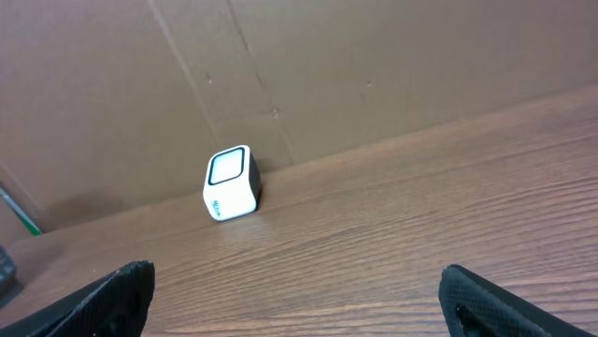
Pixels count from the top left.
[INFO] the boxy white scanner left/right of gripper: left
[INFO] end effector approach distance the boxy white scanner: 39.1 centimetres
